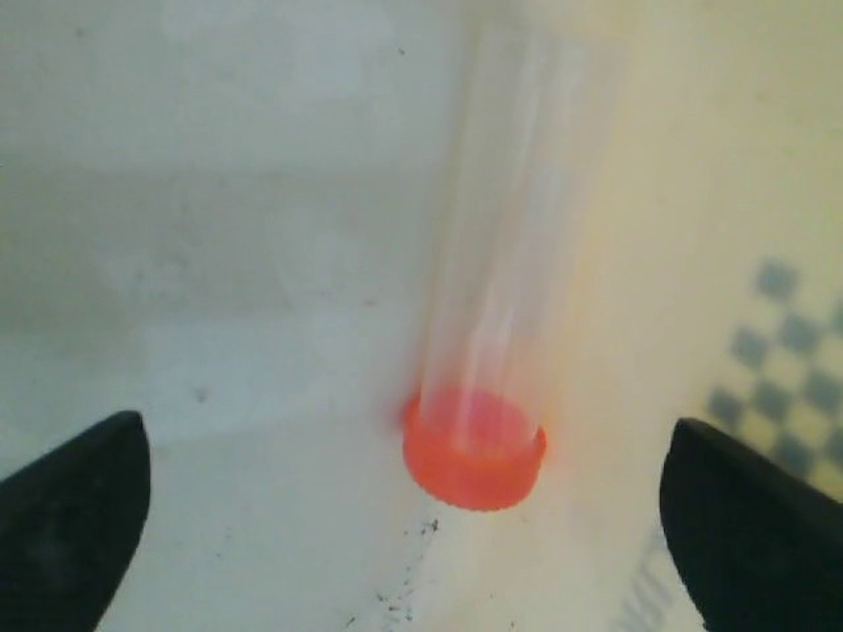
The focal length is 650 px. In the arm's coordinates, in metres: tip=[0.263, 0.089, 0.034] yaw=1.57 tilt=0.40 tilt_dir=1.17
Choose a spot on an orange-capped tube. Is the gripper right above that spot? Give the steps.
Orange-capped tube: at (476, 441)
Where the gripper would land: (361, 359)
Offset right in the image: about 0.024 m
Offset up in the image: about -0.020 m
Image right, in the arm's axes = (cos(yaw), sin(yaw)) = (cos(1.57), sin(1.57)) = (0.001, 1.000)
Image up, in the arm's axes = (-sin(yaw), cos(yaw)) = (-1.000, 0.001)
Move = offset right * image right + offset up * image up = 0.024 * (0.001, 1.000) + (-0.020) * (-1.000, 0.001) = (0.020, 0.024) m
Goal = tip + move = (0.263, 0.089) + (0.020, 0.024) = (0.283, 0.113) m
Distance to move = sqrt(0.020^2 + 0.024^2) = 0.031 m
Lined up (within 0.02 m)? 0.031 >= 0.02, so no
